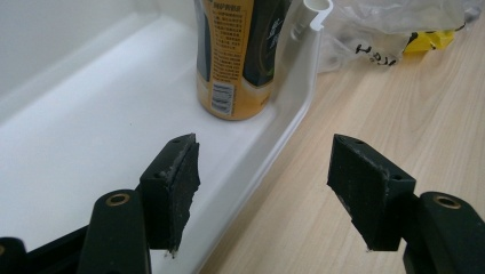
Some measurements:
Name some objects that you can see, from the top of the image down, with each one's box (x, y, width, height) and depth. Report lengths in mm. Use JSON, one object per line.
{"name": "white plastic tray", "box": [0, 0, 319, 273], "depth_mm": 204}
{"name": "yellow and black bottle", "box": [194, 0, 98, 120], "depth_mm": 136}
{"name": "clear plastic bag", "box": [319, 0, 165, 72], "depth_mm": 207}

